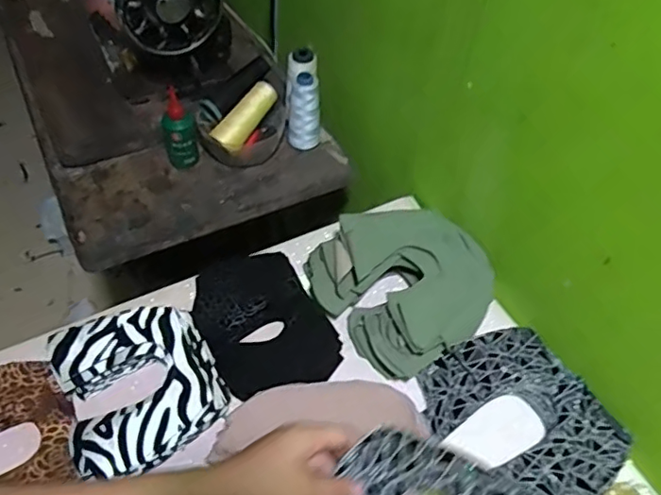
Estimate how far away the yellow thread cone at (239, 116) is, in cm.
78.5
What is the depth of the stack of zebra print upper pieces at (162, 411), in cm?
56.6
